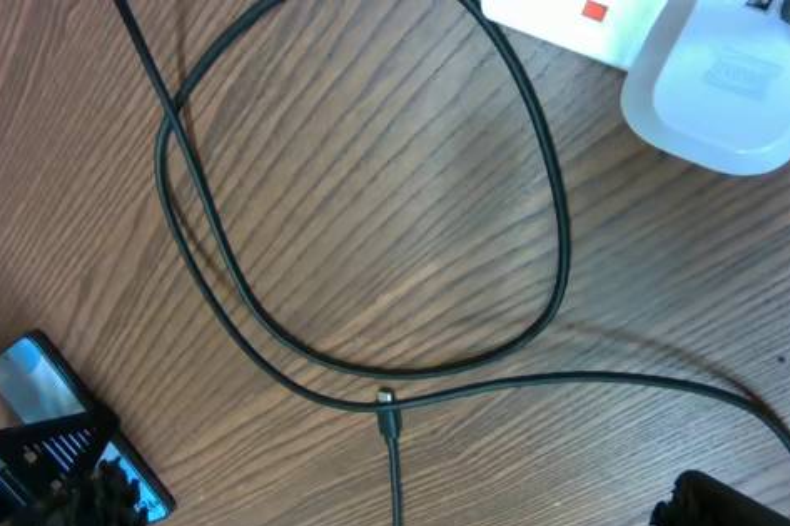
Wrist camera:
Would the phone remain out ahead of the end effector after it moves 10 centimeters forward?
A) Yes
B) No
A
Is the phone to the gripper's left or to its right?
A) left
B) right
A
